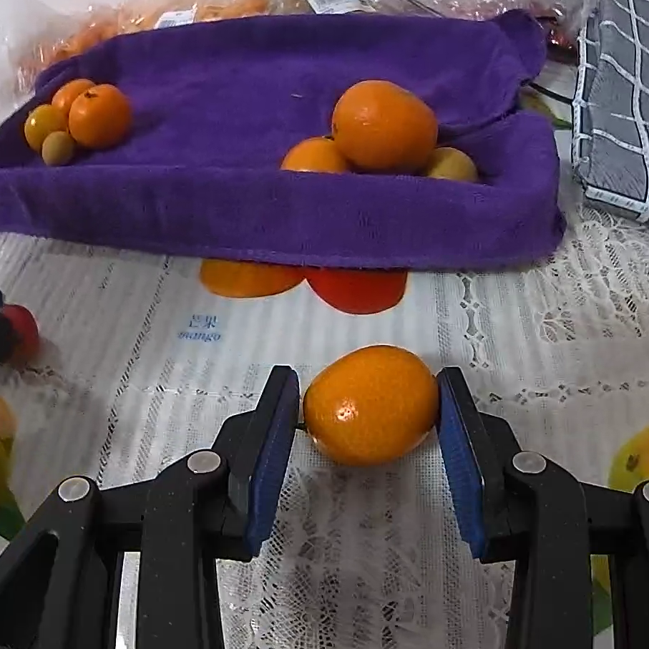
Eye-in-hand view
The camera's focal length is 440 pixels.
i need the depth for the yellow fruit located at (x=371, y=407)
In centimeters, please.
10.1 centimeters.

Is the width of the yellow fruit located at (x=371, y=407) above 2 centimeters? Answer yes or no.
yes

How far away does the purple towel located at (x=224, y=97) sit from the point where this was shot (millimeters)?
266 millimeters.

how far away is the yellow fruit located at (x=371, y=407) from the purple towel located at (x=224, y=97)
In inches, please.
Straight line: 9.4 inches.

